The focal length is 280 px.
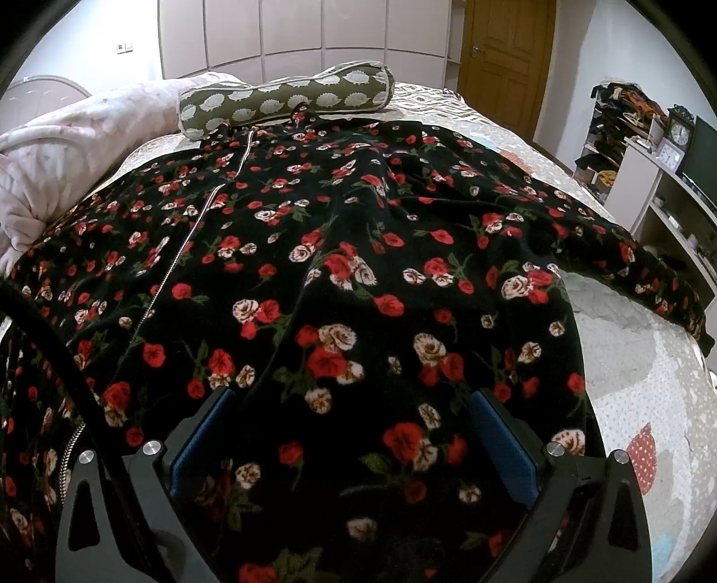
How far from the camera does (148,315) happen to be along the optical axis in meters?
0.12

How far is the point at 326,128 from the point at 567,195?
0.30 meters

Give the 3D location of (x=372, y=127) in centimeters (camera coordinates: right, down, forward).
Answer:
(2.2, -21.5, 27.4)

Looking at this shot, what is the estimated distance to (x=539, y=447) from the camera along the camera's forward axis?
6.0cm

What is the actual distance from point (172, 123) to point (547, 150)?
122.73 inches

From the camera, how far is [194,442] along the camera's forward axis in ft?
0.21

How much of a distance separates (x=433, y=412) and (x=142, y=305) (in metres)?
0.17

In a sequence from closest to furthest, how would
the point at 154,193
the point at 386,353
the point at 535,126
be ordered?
the point at 386,353 → the point at 154,193 → the point at 535,126

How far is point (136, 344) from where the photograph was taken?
105 millimetres

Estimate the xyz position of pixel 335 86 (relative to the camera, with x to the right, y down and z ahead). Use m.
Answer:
(-0.032, -0.395, 0.370)

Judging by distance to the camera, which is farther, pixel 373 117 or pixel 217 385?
pixel 373 117

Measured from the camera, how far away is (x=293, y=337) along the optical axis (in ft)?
0.34

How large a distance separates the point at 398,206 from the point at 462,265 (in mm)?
66

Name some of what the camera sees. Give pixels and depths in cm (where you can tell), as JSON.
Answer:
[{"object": "large black garment", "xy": [336, 269], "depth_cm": 12.5}, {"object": "bunched pink duvet", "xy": [67, 157]}, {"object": "green bolster pillow", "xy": [287, 101], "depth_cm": 37.6}, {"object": "door", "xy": [507, 54]}, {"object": "pale bed cover", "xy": [650, 381]}]

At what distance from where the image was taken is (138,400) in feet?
0.30

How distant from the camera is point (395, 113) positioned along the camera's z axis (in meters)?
0.44

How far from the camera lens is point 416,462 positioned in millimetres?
82

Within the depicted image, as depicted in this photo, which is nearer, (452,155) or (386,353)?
(386,353)
